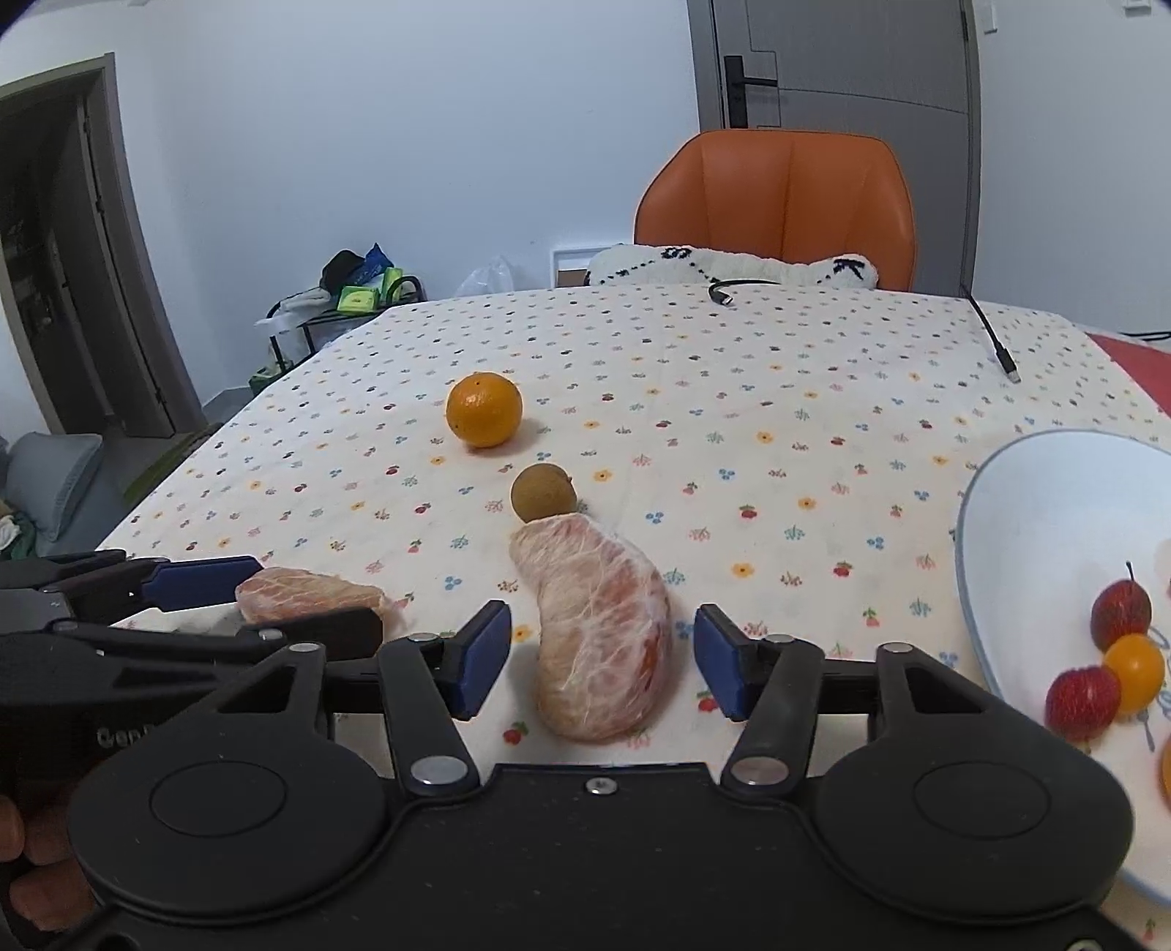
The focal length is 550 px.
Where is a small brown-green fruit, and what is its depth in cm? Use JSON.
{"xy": [544, 491], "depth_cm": 20.6}
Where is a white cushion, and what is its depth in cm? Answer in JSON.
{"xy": [731, 265], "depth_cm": 76.8}
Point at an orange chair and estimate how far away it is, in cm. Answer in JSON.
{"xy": [779, 210], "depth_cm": 78.8}
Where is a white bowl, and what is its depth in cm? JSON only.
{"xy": [1023, 526], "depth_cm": 15.3}
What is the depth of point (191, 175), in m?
1.593
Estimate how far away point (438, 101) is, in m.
1.388
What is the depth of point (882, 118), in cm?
117.4
